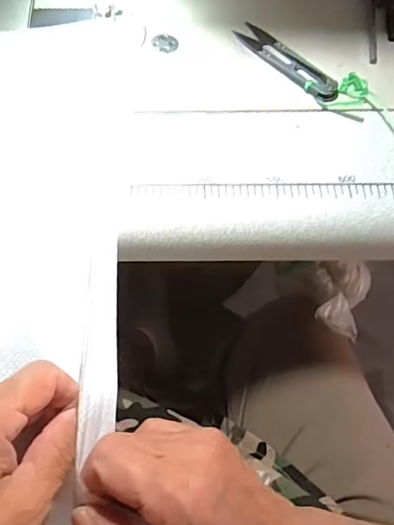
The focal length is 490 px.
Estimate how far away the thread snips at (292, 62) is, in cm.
38.4
